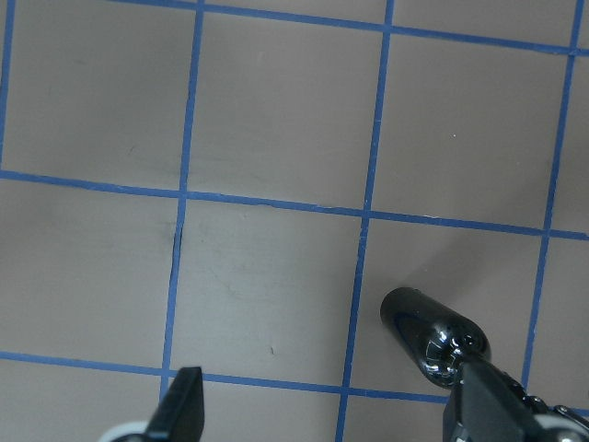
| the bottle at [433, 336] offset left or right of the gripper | 5 inches to the right. |
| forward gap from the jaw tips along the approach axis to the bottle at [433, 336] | 10 inches. |
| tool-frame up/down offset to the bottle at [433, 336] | 3 inches down. |
